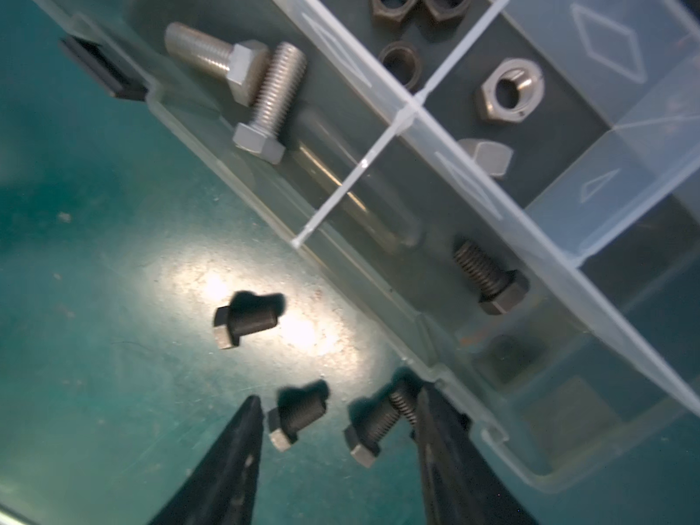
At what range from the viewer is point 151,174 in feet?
0.518

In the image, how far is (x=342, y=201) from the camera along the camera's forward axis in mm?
156

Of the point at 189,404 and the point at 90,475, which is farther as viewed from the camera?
the point at 90,475

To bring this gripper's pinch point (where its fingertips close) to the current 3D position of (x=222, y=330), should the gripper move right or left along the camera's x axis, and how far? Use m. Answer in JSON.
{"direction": "left", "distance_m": 0.064}

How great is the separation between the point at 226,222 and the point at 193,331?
71mm

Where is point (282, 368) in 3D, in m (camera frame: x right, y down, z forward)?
(-0.043, 0.061, 0.182)

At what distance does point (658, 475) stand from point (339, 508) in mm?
188

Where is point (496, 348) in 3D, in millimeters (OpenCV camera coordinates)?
(80, 44, 171)

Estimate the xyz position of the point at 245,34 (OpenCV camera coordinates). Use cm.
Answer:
(-5.2, -10.5, 13.8)

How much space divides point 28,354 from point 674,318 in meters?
0.389

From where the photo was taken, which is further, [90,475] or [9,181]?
[90,475]

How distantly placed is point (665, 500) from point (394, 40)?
280mm

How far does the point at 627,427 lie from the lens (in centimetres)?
13.2

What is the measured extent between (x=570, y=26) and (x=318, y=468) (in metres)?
0.258

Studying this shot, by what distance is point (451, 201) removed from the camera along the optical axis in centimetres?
15.3

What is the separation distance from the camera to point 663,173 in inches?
3.86

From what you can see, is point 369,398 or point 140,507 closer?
point 369,398

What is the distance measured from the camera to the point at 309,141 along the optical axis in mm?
149

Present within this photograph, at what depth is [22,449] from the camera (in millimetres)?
215

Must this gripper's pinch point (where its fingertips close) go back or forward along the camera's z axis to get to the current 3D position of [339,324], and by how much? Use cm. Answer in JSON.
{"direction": "forward", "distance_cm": 7.7}

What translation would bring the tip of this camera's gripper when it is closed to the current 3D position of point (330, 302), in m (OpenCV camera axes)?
(-0.004, -0.026, 0.074)

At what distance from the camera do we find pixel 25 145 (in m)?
0.158

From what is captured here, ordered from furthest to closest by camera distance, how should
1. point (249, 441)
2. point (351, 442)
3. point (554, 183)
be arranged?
point (351, 442) → point (554, 183) → point (249, 441)

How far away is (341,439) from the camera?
7.55 inches

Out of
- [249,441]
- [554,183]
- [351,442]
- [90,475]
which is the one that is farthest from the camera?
[90,475]

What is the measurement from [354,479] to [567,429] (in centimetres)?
12.6

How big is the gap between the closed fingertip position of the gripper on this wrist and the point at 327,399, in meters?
0.095
